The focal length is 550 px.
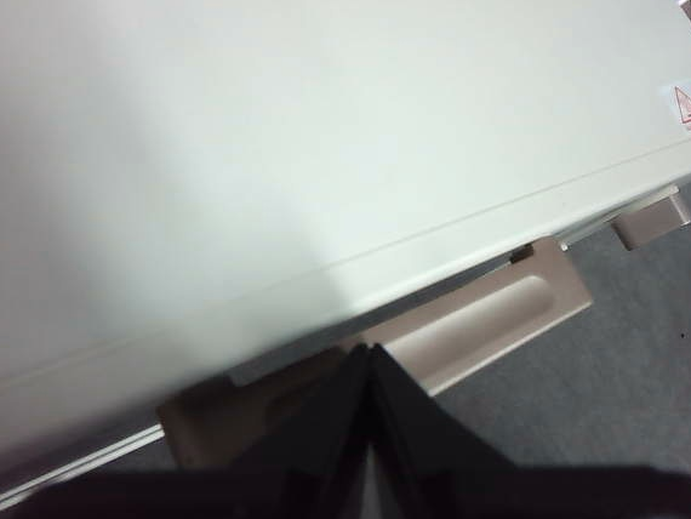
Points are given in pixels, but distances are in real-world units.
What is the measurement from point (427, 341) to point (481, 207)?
44mm

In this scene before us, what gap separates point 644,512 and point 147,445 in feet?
0.922

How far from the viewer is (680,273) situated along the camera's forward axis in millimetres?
510

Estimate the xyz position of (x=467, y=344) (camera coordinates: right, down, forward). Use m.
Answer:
(0.036, 0.026, 0.163)

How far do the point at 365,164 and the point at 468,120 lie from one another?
0.143ft

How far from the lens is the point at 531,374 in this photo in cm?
39.9

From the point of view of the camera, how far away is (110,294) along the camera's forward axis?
0.120 m

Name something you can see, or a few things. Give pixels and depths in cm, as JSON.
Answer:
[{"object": "handle", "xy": [479, 324], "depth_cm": 16.8}]

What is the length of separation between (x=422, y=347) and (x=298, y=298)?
0.043m

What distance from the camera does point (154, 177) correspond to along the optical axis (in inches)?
5.15

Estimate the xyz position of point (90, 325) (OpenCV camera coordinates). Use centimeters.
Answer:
(-5.3, 1.4, 11.7)

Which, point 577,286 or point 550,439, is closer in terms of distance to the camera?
point 577,286

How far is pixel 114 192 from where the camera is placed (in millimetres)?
126

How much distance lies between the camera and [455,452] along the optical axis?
81 millimetres

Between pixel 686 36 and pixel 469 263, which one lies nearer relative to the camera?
pixel 469 263

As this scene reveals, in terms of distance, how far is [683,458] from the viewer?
0.427m

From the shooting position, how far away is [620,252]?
486 millimetres
